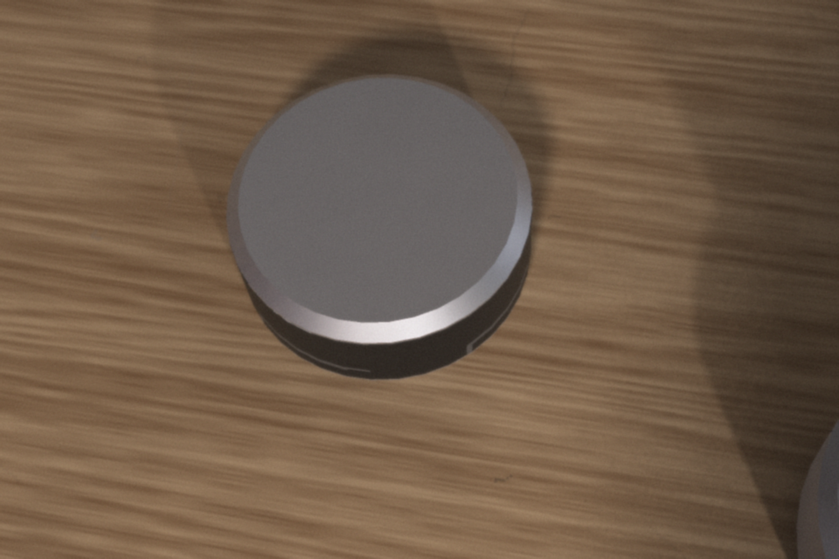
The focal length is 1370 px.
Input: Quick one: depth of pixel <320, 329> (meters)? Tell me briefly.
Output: I'd estimate 0.364 metres.
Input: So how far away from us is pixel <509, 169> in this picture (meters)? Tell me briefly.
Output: Roughly 0.378 metres from the viewpoint.
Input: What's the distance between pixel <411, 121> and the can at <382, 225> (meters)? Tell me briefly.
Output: 0.034 metres
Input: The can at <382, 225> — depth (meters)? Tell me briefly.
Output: I'd say 0.373 metres.
